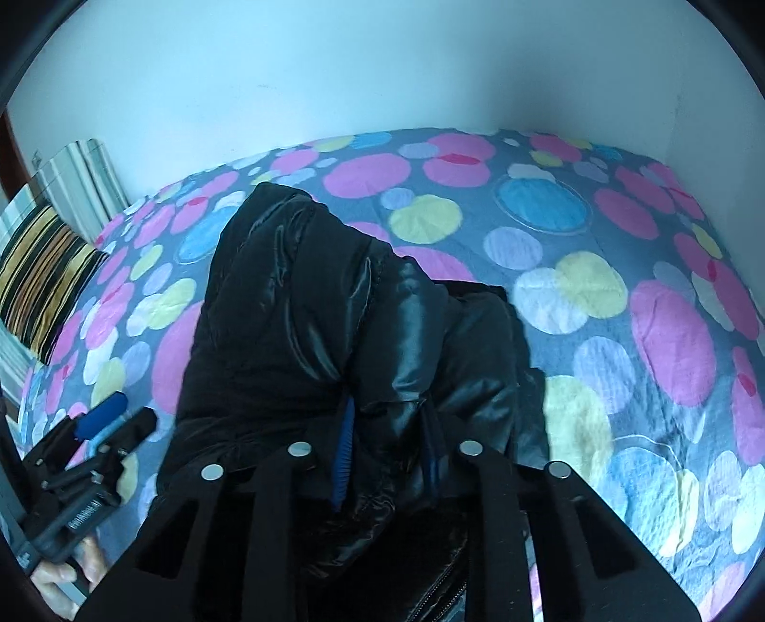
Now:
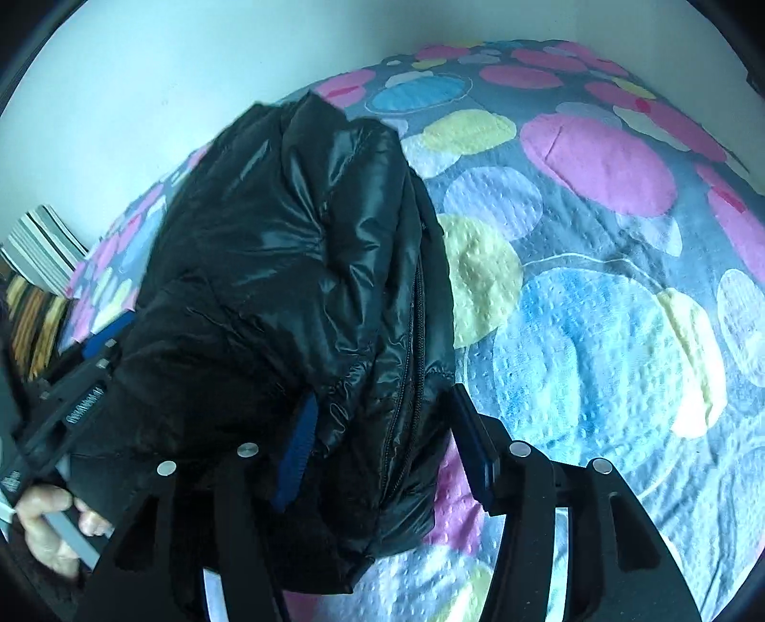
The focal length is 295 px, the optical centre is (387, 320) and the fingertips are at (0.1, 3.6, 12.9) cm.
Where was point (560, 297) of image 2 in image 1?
[629, 469]
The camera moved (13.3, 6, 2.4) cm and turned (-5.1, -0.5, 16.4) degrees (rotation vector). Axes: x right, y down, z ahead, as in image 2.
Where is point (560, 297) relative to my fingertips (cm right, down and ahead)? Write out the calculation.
In image 1: (629, 469)
Lens distortion: too large to triangulate
Depth by eye ≈ 13.9 cm
Right of the camera ≈ 9.3 cm
Down from the camera ≈ -1.2 cm
From the fingertips = (right, down, depth) - fingertips = (9.3, -1.2, 13.9) - (0.1, 3.6, 12.9) = (9.2, -4.8, 1.0) cm
Between the fingers? no
